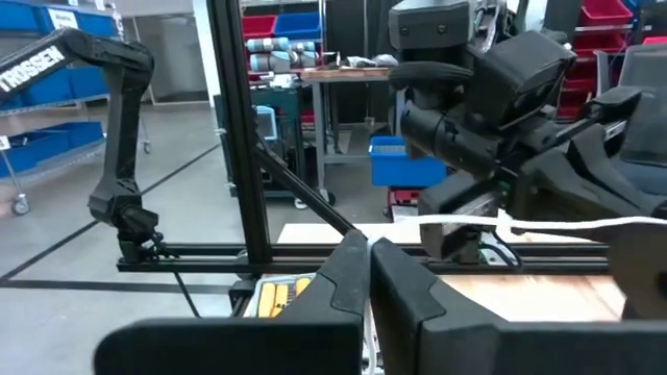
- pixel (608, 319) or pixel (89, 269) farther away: pixel (89, 269)
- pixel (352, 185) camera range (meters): 2.7
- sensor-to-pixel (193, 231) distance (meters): 2.3
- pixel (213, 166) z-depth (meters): 3.5
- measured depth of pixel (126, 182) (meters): 0.6
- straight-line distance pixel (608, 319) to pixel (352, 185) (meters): 2.3
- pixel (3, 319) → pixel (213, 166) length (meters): 2.1
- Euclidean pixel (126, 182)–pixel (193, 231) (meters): 1.8
